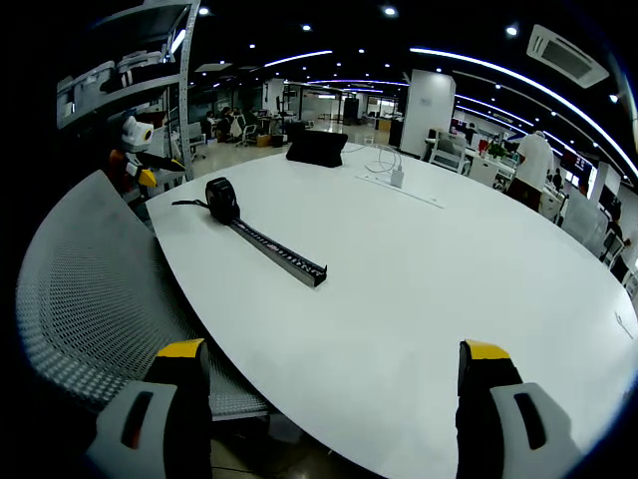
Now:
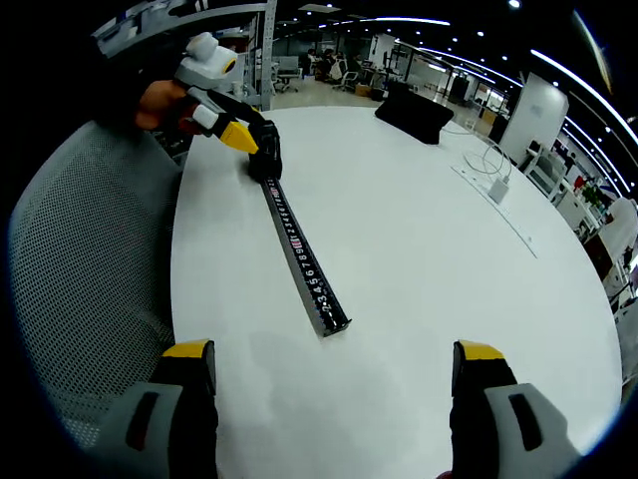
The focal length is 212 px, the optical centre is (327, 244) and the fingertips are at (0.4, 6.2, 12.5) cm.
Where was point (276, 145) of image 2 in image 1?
[233, 193]
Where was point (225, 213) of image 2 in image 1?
[210, 249]
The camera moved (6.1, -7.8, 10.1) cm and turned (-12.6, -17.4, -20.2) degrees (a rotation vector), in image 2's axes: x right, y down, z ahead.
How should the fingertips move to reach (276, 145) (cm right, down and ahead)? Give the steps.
Match in image 1: (233, 193)
Lens distortion: too large to triangulate
Estimated depth ≈ 28.0 cm
Right of the camera ≈ -7.4 cm
Down from the camera ≈ -14.5 cm
Offset = (right, down, depth) - fingertips = (-7.4, -14.5, 28.0) - (0.4, 6.2, 12.5) = (-7.8, -20.7, 15.5) cm
If I closed now, would that point be between the fingertips? no
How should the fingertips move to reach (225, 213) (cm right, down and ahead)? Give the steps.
Match in image 1: (210, 249)
Lens distortion: too large to triangulate
Estimated depth ≈ 26.5 cm
Right of the camera ≈ -13.9 cm
Down from the camera ≈ -4.3 cm
Offset = (right, down, depth) - fingertips = (-13.9, -4.3, 26.5) - (0.4, 6.2, 12.5) = (-14.3, -10.5, 14.0) cm
If I closed now, would that point be between the fingertips? no
